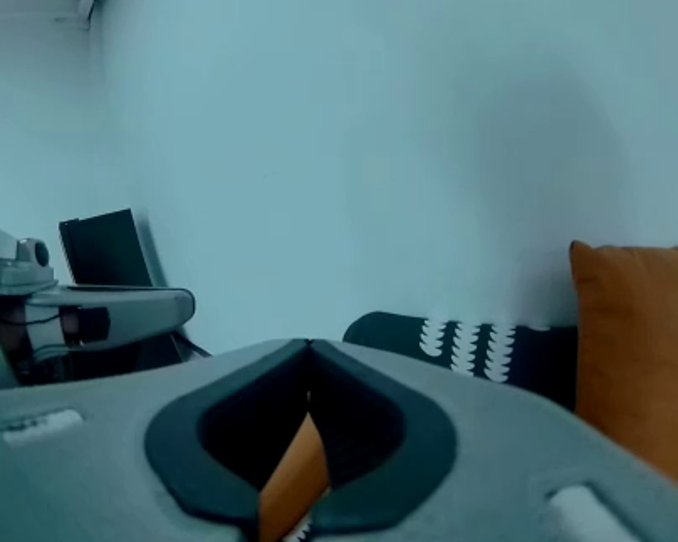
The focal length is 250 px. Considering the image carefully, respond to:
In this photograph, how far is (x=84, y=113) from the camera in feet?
3.27

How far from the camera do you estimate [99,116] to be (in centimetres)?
107.5

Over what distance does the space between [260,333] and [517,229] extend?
84.6cm

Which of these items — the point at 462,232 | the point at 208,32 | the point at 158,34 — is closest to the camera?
the point at 462,232

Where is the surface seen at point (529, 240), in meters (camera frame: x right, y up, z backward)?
(0.325, 0.037, -0.386)

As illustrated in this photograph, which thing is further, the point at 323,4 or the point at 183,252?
the point at 183,252

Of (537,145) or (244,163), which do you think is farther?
(244,163)

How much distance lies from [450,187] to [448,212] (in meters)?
0.05

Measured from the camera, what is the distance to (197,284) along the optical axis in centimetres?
107.8

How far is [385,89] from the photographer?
0.39m

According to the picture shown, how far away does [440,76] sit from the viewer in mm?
336

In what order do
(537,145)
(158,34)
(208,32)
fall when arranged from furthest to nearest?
1. (158,34)
2. (208,32)
3. (537,145)

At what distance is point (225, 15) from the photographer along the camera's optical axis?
0.45 meters

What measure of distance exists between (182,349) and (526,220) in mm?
1878

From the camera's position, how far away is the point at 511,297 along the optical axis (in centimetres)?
44.1

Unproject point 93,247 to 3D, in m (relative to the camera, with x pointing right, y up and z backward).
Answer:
(-1.256, 0.055, -0.974)

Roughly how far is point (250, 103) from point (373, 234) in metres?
0.47

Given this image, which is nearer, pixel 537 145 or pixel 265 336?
pixel 537 145

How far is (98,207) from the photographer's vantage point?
3.917 feet

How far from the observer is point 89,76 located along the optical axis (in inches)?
36.80

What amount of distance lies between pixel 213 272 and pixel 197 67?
764 mm

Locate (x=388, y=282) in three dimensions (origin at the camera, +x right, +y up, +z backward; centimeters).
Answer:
(10.7, -2.7, -56.1)

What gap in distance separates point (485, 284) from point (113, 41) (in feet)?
7.46
